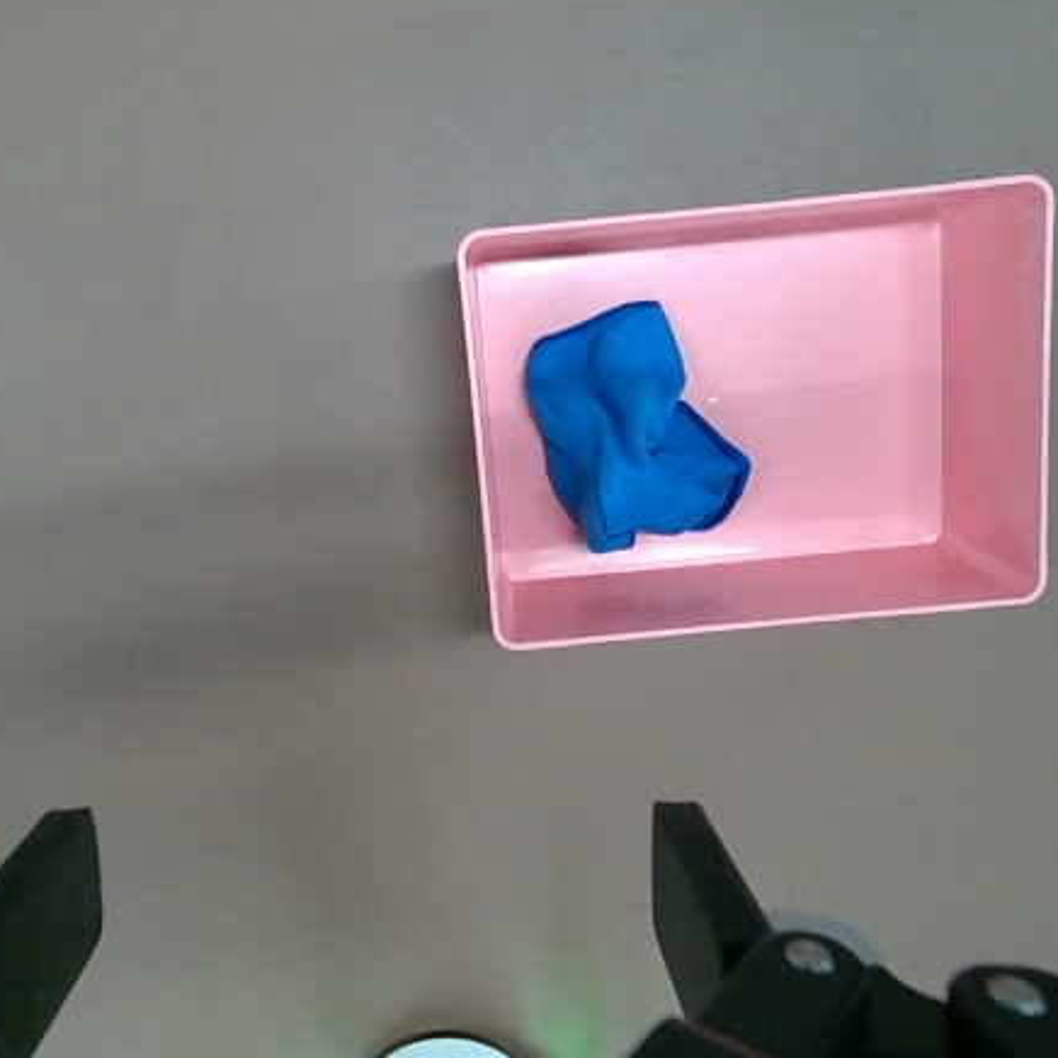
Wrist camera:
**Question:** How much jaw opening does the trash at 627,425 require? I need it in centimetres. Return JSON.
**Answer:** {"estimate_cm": 10.0}

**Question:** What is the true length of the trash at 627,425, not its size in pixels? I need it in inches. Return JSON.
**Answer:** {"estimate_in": 5.7}

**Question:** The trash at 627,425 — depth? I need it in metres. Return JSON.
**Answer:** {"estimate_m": 0.555}

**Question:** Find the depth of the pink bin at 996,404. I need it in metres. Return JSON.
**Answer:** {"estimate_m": 0.557}

